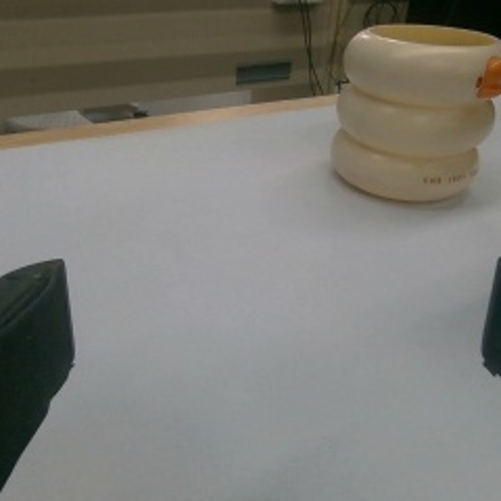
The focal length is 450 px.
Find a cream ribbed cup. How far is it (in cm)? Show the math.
Pixel: (418, 113)
Edges: (337, 101), (494, 124)
Apparent size = √((494 - 337)² + (124 - 101)²) = 159 px
Real size ≈ 9.8 cm
Depth = focal length · real size / apparent size = 450 · 9.8 / 159 = 27.7 cm
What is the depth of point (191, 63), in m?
1.44
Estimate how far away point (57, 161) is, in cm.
34.9
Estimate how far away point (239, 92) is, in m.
1.56
